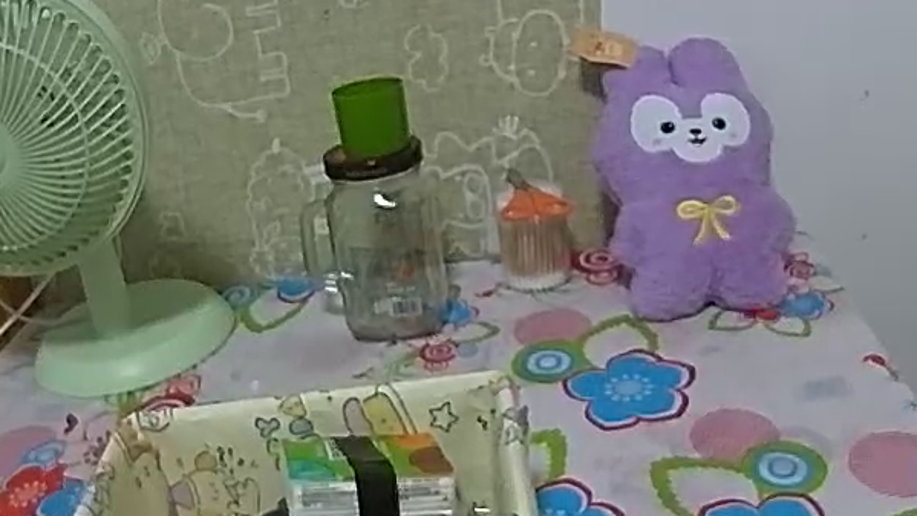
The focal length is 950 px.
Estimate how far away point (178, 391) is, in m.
0.654
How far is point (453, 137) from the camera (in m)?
0.776
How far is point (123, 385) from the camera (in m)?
0.658
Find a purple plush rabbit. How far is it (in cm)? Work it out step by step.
Pixel: (680, 150)
Edges: (613, 194), (770, 164)
Apparent span = sqrt((770 - 613)**2 + (194 - 164)**2) = 160 px
Physical span ~ 11.9 cm
Depth = focal length * physical span / apparent span = 950 * 11.9 / 160 = 70.7 cm
